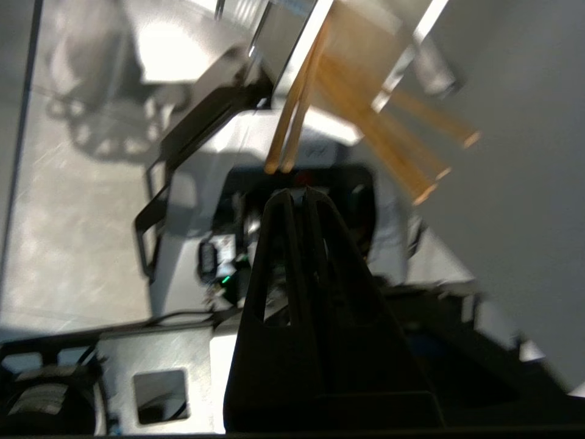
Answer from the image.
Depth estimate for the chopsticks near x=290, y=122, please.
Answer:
The chopsticks near x=290, y=122 sits about 0.265 metres away.
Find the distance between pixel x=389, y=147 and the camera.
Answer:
Roughly 0.273 metres from the viewpoint.
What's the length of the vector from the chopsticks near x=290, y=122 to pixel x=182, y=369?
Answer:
My estimate is 0.285 metres.
